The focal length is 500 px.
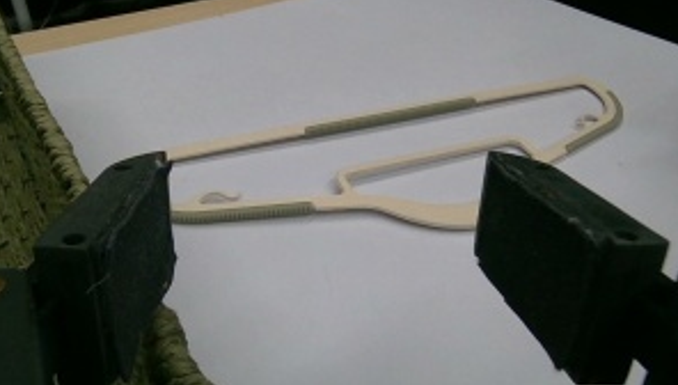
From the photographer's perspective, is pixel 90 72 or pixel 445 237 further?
pixel 90 72

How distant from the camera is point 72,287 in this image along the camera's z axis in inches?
2.64

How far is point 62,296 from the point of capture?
0.222 feet

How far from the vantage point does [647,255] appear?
0.076 m

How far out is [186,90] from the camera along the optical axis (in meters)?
0.399

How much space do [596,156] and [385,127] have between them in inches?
6.23

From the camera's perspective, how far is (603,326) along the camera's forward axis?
0.080m

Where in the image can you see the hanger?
[406, 159]

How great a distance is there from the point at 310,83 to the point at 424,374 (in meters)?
0.273

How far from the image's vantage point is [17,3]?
1449mm

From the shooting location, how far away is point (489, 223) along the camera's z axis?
0.107 meters

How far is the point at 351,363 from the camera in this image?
230 mm

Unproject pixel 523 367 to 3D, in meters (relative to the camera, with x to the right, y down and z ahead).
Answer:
(0.085, 0.082, 0.241)

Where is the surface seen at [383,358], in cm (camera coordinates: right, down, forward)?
(2.0, 7.7, 23.4)

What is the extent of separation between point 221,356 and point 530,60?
0.428 meters

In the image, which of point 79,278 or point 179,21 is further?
point 179,21

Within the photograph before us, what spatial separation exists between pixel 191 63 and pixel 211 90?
5.2cm

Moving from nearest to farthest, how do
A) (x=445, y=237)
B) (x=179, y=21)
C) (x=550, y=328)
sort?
1. (x=550, y=328)
2. (x=445, y=237)
3. (x=179, y=21)
